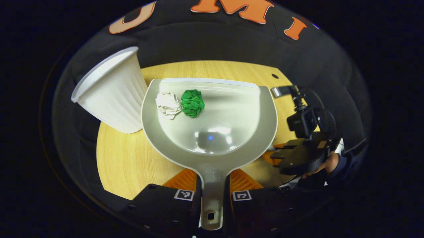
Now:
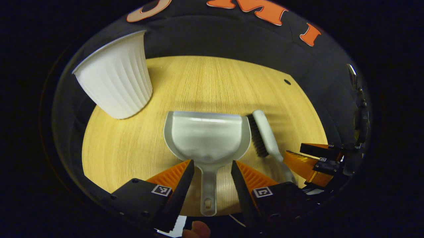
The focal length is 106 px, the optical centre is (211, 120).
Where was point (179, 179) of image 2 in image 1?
on the gripper
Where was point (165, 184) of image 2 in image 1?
on the gripper
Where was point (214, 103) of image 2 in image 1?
hidden
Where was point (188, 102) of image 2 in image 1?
hidden
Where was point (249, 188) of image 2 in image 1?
on the gripper
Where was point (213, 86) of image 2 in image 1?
hidden
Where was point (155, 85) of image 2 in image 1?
hidden
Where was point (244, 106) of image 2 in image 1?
hidden
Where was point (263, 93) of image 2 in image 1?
hidden
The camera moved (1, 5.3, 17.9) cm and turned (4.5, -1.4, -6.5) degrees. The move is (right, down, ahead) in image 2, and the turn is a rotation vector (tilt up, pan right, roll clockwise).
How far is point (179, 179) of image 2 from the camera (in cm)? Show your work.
Match in image 1: it moves with the camera, so can't triangulate
Estimated depth ≈ 9.9 cm
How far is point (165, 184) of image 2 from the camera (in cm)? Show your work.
Match in image 1: it moves with the camera, so can't triangulate
Estimated depth ≈ 8.5 cm
